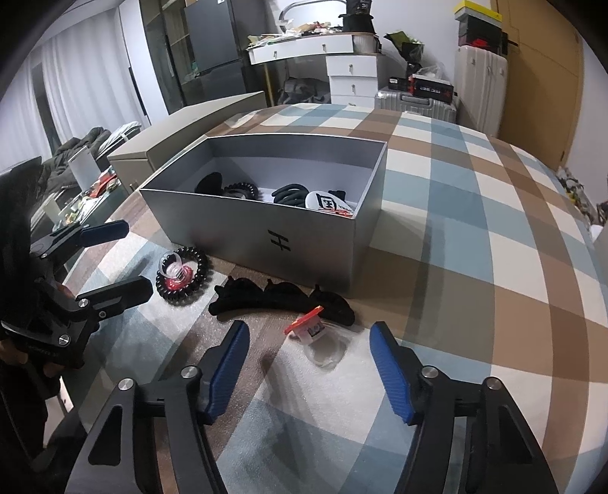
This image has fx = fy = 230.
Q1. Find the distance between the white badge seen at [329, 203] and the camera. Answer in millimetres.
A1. 141 millimetres or so.

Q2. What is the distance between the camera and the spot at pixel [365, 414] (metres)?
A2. 0.101 metres or so.

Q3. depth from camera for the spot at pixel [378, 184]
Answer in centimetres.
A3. 14.5 centimetres, roughly.

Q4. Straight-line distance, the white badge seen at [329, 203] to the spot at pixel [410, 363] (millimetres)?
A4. Roughly 101 millimetres.

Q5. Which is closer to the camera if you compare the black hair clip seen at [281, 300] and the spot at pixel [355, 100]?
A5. That's the black hair clip seen at [281, 300].

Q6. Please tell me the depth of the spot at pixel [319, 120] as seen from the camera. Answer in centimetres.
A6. Close to 38.4 centimetres.

